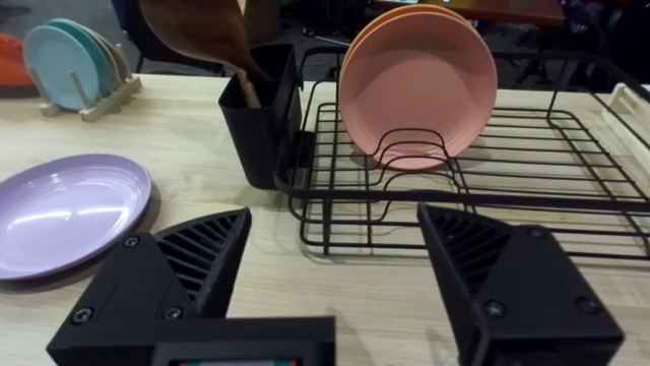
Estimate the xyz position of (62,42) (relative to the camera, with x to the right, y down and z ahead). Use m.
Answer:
(-0.361, -0.184, 0.502)

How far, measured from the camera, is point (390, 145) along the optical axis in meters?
0.45

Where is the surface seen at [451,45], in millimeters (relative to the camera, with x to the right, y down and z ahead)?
(134, -145, 407)

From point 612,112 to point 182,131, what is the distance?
612 millimetres

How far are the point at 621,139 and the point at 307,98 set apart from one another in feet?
1.49

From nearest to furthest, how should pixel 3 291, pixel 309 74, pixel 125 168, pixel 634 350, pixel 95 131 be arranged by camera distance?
pixel 634 350 < pixel 3 291 < pixel 125 168 < pixel 95 131 < pixel 309 74

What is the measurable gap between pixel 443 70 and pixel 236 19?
236 mm

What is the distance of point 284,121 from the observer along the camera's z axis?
0.36 metres

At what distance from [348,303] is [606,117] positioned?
49.8 centimetres

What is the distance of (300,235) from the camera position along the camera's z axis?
0.37 meters

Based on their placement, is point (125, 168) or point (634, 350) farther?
point (125, 168)

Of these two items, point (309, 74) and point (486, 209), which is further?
point (309, 74)

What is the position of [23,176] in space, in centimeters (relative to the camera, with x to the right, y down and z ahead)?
(-34.1, -0.2, 41.4)

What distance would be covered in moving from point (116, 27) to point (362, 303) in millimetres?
3833

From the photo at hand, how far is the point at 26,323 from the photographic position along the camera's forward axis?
305 millimetres

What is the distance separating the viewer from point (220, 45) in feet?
1.02

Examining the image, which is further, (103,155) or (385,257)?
(103,155)

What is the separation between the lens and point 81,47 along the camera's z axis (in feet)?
1.65

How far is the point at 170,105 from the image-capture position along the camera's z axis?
0.58m

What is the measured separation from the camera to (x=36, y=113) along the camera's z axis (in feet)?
1.84

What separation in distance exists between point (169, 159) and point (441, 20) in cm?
36.0

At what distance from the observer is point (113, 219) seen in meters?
0.39

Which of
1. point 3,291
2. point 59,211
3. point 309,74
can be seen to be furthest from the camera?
point 309,74
